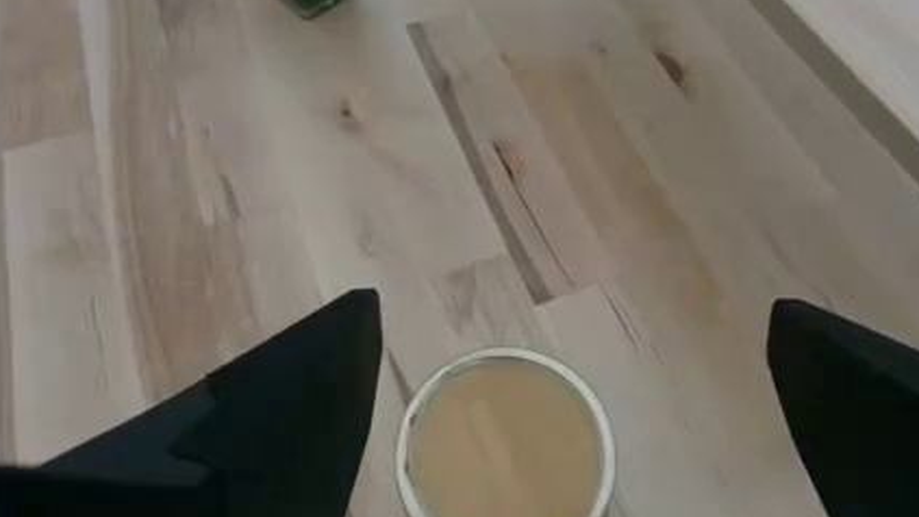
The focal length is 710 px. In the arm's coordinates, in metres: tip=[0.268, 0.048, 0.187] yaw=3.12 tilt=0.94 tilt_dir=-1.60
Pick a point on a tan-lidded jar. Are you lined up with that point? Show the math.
Tan-lidded jar: at (502, 455)
Where the gripper would land, going straight down: (553, 466)
Offset right in the picture ~ -0.013 m
Offset up in the picture ~ 0.003 m
Picture right, in the arm's axes = (cos(yaw), sin(yaw)) = (cos(3.12), sin(3.12)) = (-1.000, 0.022)
Picture up, in the arm's axes = (-sin(yaw), cos(yaw)) = (-0.022, -1.000)
Move = offset right * picture right + offset up * picture up = -0.013 * (-1.000, 0.022) + 0.003 * (-0.022, -1.000) = (0.013, -0.003) m
New position = tip + move = (0.268, 0.048) + (0.013, -0.003) = (0.281, 0.045) m
Length of the move = sqrt(0.013**2 + (-0.003)**2) = 0.013 m
Lined up (within 0.02 m)? 0.013 < 0.02, so yes
